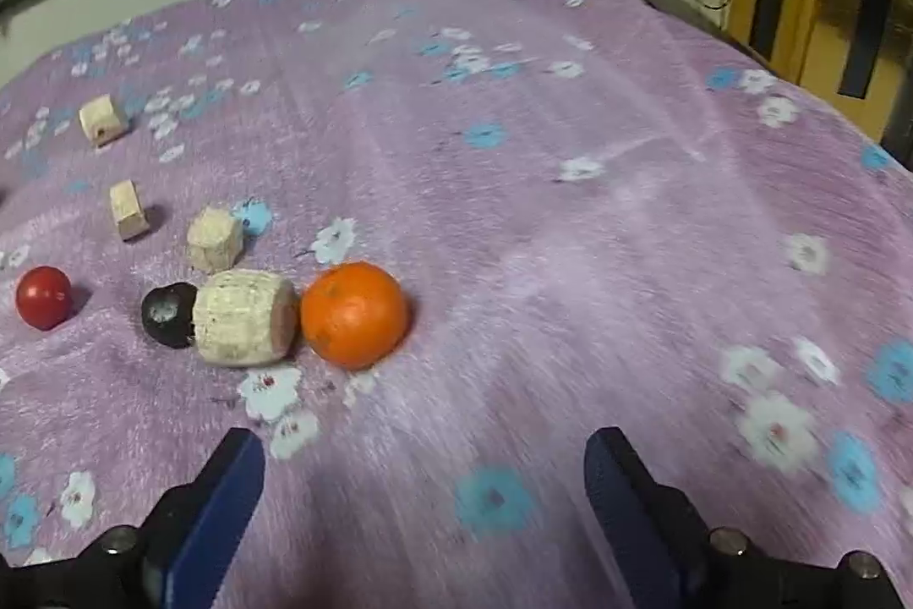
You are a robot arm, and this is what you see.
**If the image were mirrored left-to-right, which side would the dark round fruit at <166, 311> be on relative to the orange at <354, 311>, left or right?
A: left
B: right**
B: right

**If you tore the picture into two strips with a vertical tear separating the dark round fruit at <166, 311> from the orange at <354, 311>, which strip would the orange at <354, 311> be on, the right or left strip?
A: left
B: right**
B: right

